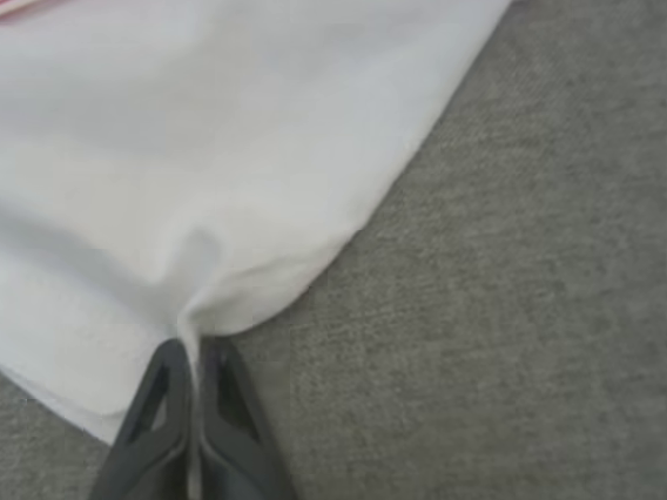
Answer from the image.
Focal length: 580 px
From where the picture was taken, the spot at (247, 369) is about 92mm away.
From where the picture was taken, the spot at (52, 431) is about 86mm away.
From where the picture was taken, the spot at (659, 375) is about 86mm away.
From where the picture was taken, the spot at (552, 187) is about 102mm away.
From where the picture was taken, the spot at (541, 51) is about 116mm away.
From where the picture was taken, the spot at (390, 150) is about 110mm away.
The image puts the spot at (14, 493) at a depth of 81mm.
